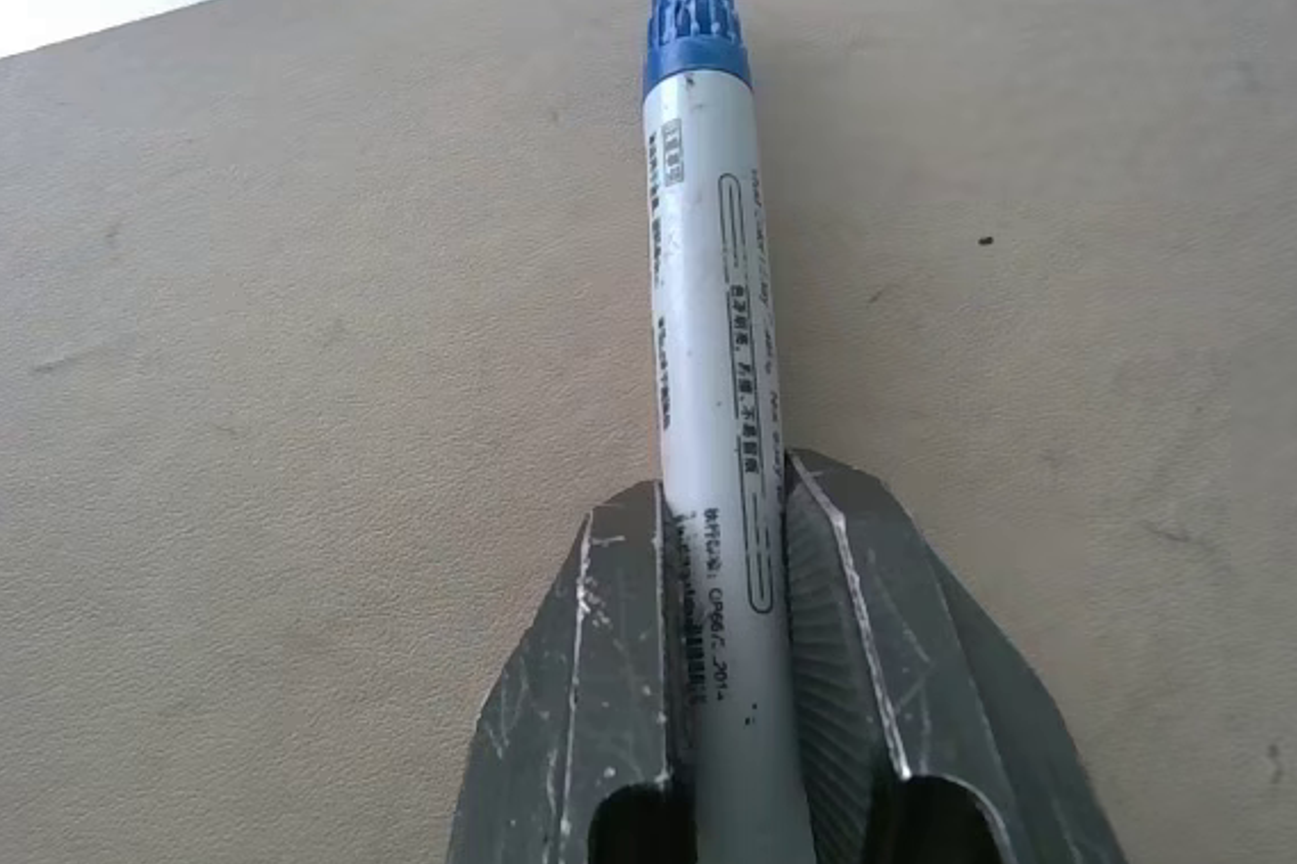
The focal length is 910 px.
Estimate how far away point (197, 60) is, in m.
0.15
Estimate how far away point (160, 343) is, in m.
0.12
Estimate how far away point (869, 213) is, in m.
0.12
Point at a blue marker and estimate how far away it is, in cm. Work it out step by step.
Position in the image: (721, 479)
Opposite edges: (662, 460), (783, 452)
Size in the image = √((783 − 662)² + (460 − 452)²) = 121 px
True size ≈ 1.3 cm
Depth = focal length × true size ÷ size in the image = 910 × 1.3 ÷ 121 = 9.8 cm
